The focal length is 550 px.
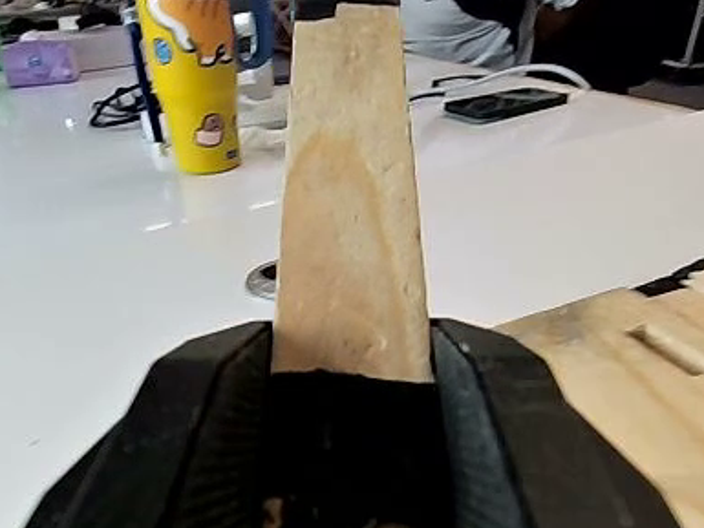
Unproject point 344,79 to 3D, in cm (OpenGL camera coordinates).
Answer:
(-0.2, 4.3, -13.3)

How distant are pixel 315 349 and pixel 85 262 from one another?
1.221ft

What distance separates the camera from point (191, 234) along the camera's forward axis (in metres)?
0.44

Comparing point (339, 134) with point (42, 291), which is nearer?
point (339, 134)

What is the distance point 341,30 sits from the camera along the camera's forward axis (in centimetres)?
14.3

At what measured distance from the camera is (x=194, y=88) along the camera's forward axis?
1.783 feet

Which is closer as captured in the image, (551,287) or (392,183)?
(392,183)

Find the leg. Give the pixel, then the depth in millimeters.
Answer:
(352, 167), 117 millimeters

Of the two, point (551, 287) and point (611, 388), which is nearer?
point (611, 388)

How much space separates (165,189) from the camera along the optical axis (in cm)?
54.5

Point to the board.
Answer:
(699, 424)

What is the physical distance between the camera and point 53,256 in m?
0.42

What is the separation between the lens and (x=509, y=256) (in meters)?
0.38

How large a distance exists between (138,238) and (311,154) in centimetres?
36.2

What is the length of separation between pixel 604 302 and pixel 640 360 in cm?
4.7

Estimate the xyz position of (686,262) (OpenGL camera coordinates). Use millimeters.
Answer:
(215, 1, -361)

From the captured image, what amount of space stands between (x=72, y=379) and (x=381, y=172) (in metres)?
0.24

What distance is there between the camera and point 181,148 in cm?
57.7

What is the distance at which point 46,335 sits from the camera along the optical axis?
324 mm
